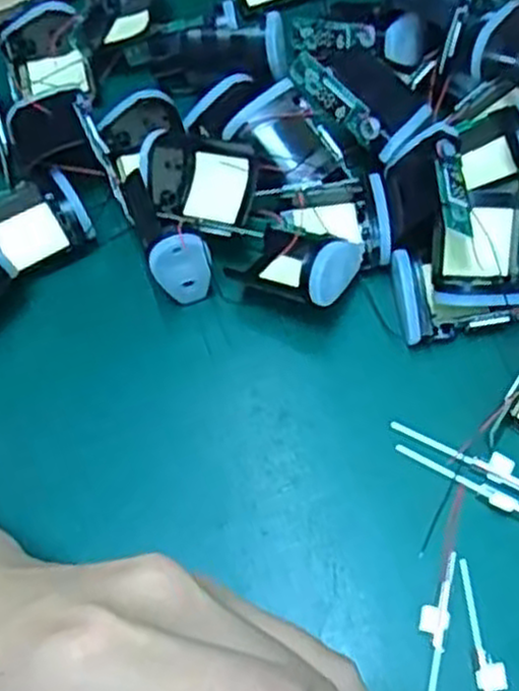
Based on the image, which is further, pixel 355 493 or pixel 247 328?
pixel 247 328

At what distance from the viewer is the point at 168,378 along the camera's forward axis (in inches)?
12.42

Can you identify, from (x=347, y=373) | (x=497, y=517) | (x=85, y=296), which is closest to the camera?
(x=497, y=517)

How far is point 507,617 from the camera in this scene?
0.255m

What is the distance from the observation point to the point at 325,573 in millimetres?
270

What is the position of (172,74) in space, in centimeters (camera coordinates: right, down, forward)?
(-3.7, -11.5, 36.5)

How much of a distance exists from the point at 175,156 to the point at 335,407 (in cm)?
11.9

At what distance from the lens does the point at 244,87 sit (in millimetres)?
346

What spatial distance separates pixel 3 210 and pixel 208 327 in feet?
0.318

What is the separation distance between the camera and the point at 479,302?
295 millimetres

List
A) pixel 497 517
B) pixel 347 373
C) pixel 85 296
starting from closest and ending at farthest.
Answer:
1. pixel 497 517
2. pixel 347 373
3. pixel 85 296

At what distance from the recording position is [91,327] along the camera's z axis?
33.2cm

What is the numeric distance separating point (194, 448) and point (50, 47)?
201mm

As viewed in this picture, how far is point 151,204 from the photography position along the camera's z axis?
326 millimetres

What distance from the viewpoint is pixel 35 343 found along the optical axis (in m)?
0.329

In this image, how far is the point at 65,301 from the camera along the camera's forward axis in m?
0.336

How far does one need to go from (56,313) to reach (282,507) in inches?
4.94

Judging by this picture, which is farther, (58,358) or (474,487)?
(58,358)

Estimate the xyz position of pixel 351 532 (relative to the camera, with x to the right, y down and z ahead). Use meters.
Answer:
(0.033, 0.066, 0.276)

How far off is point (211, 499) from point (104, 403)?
60 millimetres

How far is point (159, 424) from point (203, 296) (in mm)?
54

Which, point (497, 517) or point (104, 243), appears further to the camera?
point (104, 243)

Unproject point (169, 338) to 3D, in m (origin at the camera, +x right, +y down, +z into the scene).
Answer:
(-0.036, -0.002, 0.323)
